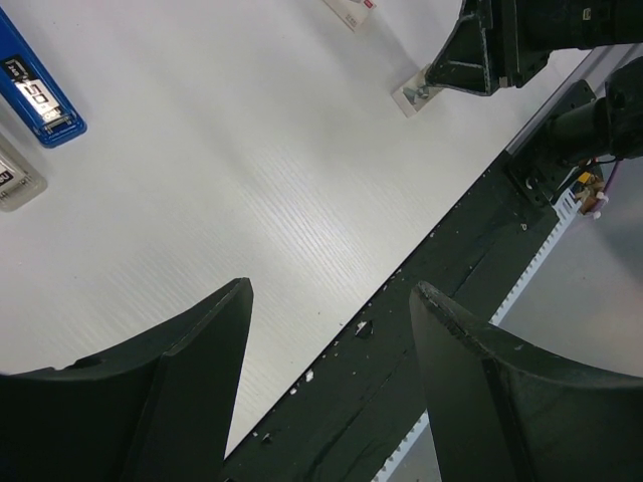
Looking at the gripper, is the stapler at (39, 92) off to its left or its right? Answer in a sentence.
Answer:
For alignment with the stapler at (39, 92), the direction of travel is left.
Would a 2.4 in advance of the TCP along its approach vector fall short of the stapler at (39, 92)? Reply YES or NO.
Answer:
YES
